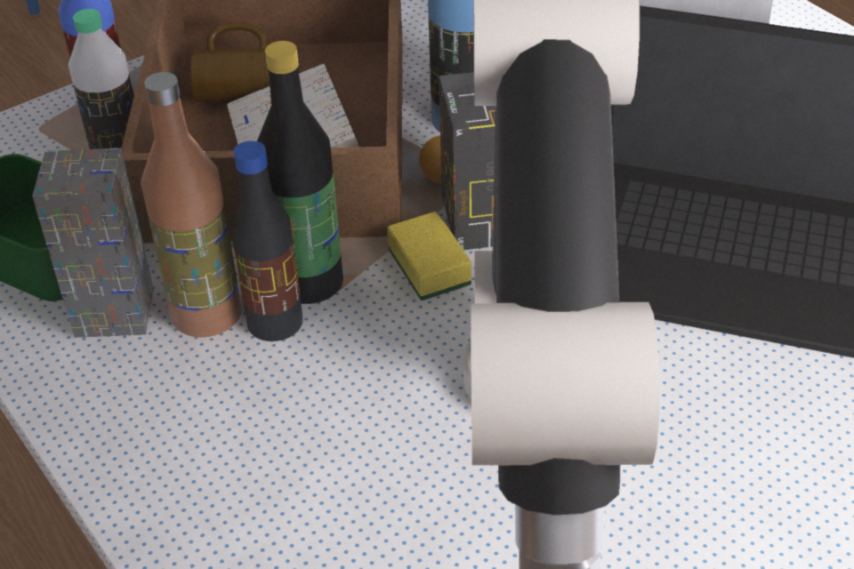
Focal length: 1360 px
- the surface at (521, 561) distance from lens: 2.9 ft
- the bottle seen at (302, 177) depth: 4.4 ft
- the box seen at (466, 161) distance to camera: 4.7 ft
